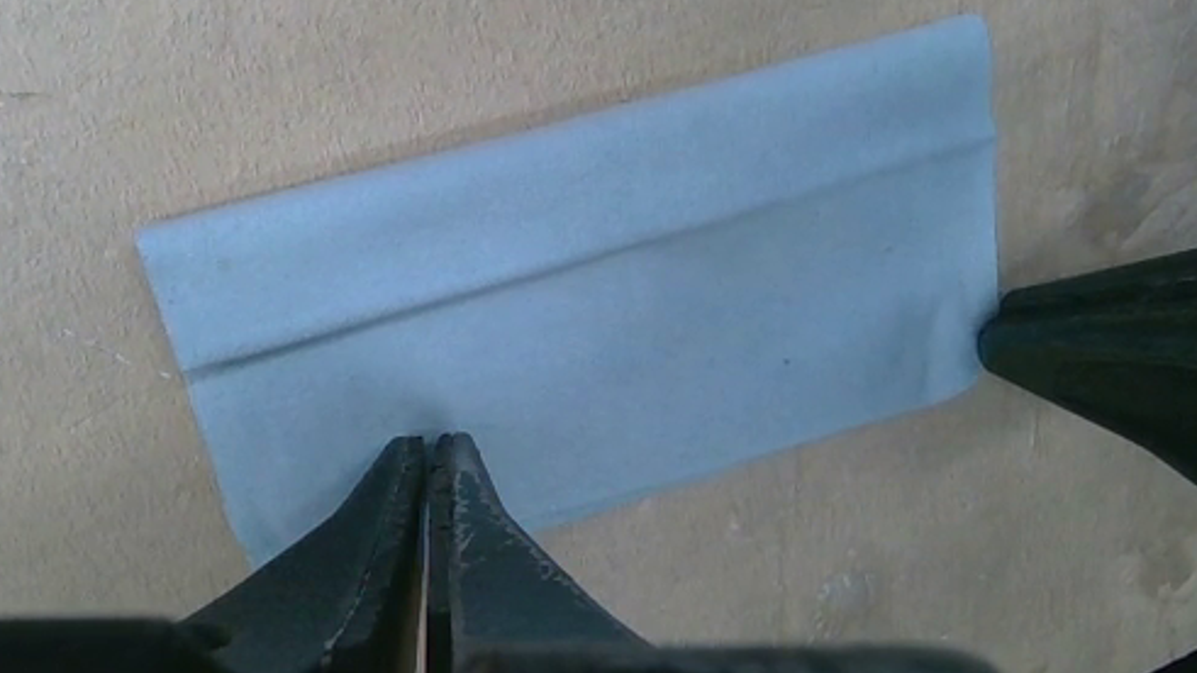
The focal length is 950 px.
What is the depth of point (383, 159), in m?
0.143
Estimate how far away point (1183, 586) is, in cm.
19.8
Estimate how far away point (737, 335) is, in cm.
16.1
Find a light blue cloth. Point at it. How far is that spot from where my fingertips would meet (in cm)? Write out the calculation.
Where the fingertips would meet: at (430, 456), depth: about 14.8 cm
Light blue cloth: at (652, 293), depth: about 15.6 cm
Forward = object depth - fingertip depth = 15.6 - 14.8 = 0.8 cm
Right of the fingertips: about 3.6 cm
Down from the fingertips: about -2.5 cm
Total distance = sqrt(forward^2 + right^2 + down^2) = sqrt(0.8^2 + 3.6^2 + (-2.5)^2) = 4.5 cm
